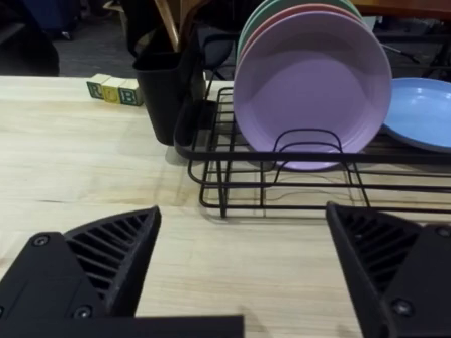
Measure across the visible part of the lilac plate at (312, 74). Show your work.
Physical size ≈ 17.0 cm
Edges: (235, 79), (389, 83)
Apparent size = √((389 − 235)² + (83 − 79)²) = 154 px
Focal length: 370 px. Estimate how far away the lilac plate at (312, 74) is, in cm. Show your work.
Depth = focal length × physical size / apparent size = 370 × 17.0 / 154 = 40.8 cm
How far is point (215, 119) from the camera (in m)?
0.51
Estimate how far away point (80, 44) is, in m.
3.20
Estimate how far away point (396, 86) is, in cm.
54.5
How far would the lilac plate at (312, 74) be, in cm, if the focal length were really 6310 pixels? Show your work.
Depth = focal length × physical size / apparent size = 6310 × 17.0 / 154 = 696.6 cm
